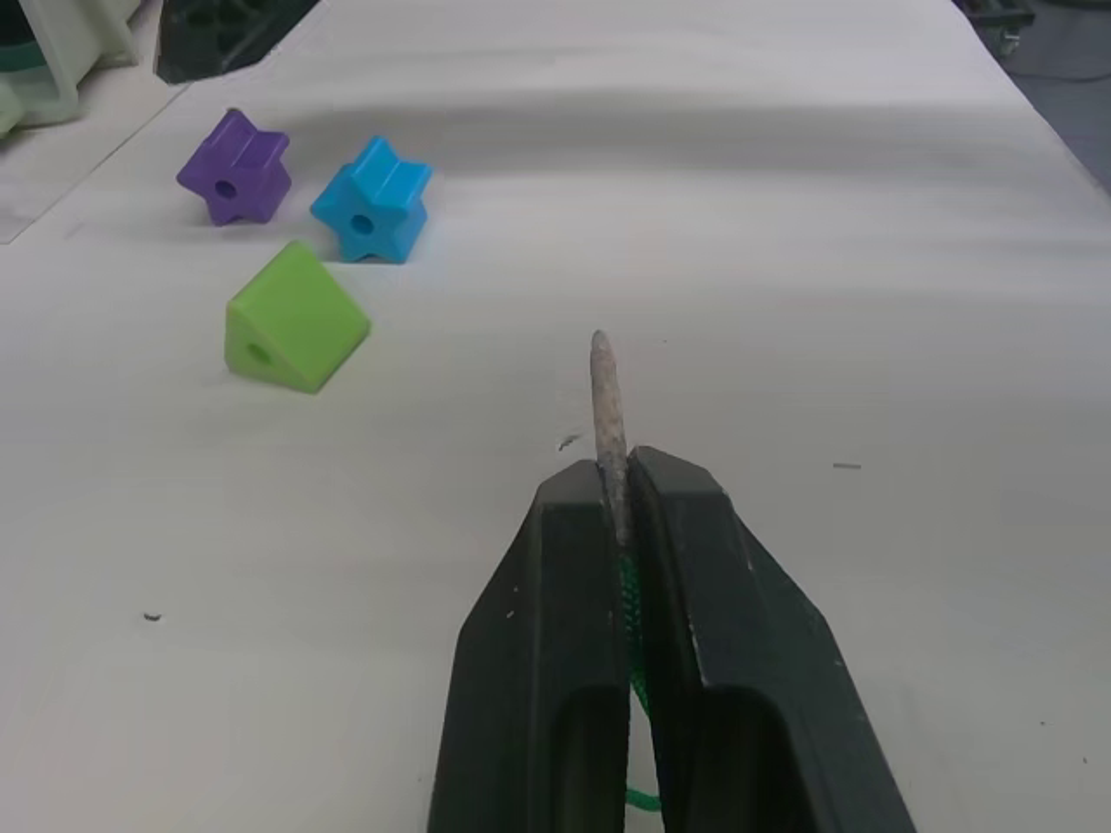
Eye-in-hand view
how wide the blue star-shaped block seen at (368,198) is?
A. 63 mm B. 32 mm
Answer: B
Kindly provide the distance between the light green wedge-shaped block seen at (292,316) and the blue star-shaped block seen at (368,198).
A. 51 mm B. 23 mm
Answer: A
